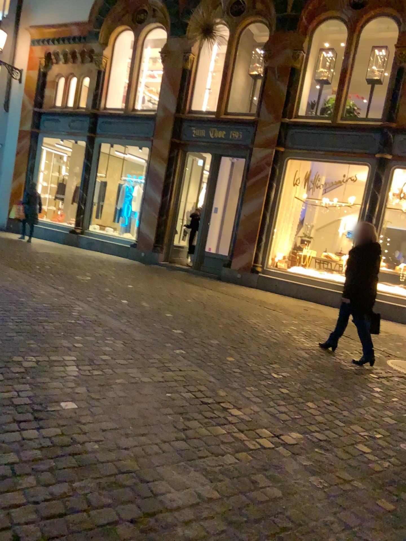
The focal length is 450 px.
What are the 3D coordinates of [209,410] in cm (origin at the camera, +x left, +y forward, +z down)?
(-5, 315, 102)

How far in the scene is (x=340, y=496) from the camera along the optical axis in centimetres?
236

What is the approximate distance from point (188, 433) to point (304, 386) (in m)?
1.61

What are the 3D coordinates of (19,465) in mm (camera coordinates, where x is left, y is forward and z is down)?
(850, 2084, 930)

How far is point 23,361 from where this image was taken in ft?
11.0

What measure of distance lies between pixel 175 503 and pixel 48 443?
0.74 metres

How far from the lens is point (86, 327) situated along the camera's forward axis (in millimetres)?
4539

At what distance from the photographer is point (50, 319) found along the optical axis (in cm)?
452

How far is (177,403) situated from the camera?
10.4 feet

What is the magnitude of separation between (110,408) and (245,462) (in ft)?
3.03

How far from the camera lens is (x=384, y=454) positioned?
296 centimetres

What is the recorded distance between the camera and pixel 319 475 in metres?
2.54

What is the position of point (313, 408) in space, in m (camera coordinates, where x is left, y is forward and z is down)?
(-0.87, 3.55, 1.13)

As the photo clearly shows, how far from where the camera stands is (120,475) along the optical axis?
2.16 metres

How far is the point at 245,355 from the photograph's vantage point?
4641 millimetres
